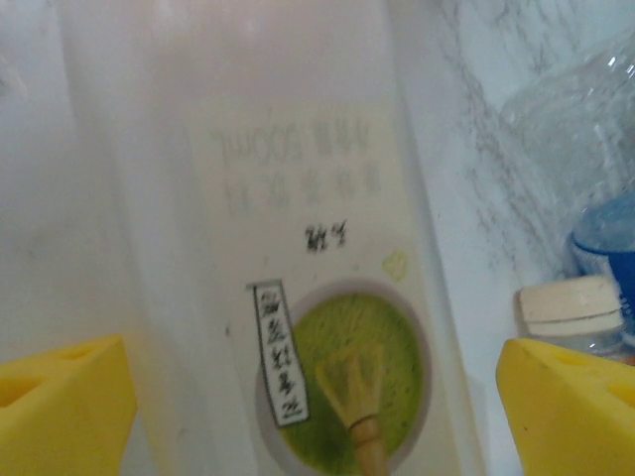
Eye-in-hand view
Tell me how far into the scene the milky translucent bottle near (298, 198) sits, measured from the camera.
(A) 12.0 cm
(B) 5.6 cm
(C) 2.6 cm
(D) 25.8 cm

A

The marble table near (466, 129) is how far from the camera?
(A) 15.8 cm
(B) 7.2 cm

A

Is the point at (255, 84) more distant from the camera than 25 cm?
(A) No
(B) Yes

A

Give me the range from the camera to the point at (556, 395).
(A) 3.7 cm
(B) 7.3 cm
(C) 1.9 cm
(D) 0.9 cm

B

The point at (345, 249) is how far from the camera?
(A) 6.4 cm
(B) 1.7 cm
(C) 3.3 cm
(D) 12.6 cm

D

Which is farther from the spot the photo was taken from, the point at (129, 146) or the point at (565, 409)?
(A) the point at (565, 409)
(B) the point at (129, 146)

B

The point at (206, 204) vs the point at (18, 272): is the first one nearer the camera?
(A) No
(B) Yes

A

